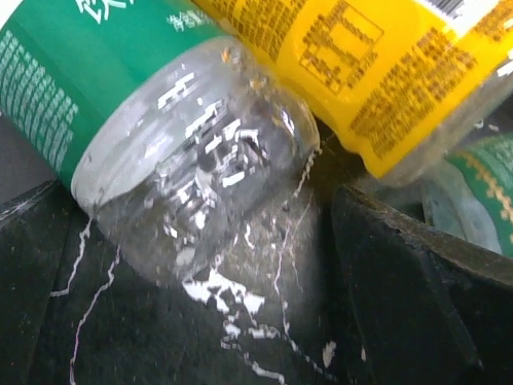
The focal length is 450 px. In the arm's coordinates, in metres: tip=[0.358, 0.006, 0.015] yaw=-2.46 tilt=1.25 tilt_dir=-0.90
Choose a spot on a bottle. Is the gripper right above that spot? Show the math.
Bottle: pixel (168, 130)
Where the gripper would land: (197, 198)
Offset right in the image ≈ -0.008 m
Offset up in the image ≈ 0.000 m
Image right, in the arm's axes = (cos(yaw), sin(yaw)) = (cos(-2.46), sin(-2.46)) = (-0.777, -0.630)
Image up, in the arm's axes = (-sin(yaw), cos(yaw)) = (0.630, -0.777)
Move = offset right · image right + offset up · image up = -0.008 · (-0.777, -0.630) + 0.000 · (0.630, -0.777) = (0.006, 0.005) m
Target = tip + move = (0.358, 0.006) + (0.006, 0.005) = (0.364, 0.011) m
Length of the move = √(0.006² + 0.005²) = 0.008 m
Lined up (within 0.02 m)? 0.008 < 0.02, so yes
